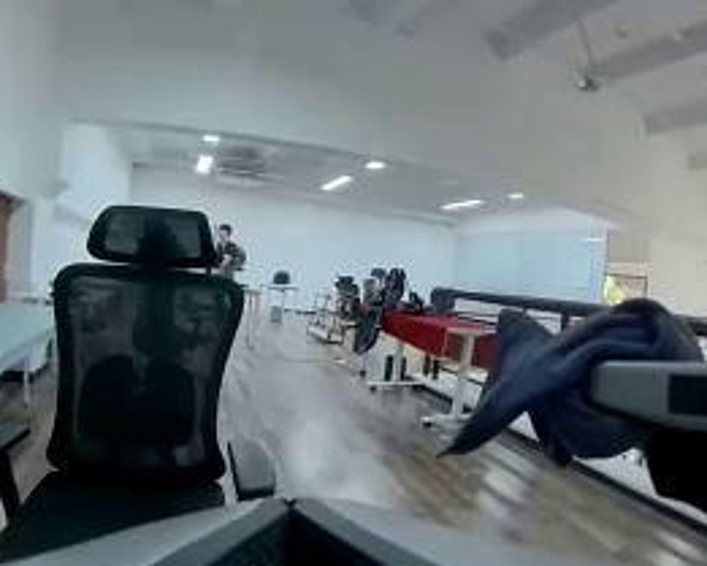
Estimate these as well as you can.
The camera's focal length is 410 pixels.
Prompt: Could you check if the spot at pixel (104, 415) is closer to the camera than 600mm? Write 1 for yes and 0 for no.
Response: 0

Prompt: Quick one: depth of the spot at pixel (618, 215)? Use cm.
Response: 485

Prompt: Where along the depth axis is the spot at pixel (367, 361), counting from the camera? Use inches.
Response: 165

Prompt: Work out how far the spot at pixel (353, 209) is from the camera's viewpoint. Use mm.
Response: 6013

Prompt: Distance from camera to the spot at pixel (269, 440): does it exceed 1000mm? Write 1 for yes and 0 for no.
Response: 1

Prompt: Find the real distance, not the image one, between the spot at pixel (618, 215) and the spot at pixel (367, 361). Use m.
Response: 3.70

